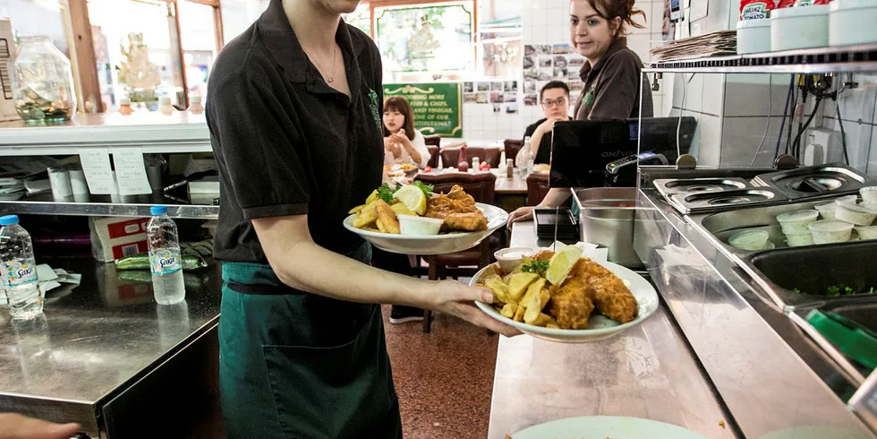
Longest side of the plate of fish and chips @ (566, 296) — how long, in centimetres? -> Approx. 27.6 centimetres.
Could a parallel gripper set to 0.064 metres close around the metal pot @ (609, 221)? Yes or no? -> No.
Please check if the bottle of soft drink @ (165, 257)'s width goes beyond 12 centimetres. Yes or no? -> No.
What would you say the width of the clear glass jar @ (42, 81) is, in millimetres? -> Approx. 169 millimetres.
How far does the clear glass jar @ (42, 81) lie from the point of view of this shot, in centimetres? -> Approx. 208.2 centimetres.
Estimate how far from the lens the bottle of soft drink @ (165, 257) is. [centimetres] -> Approx. 174.0 centimetres.
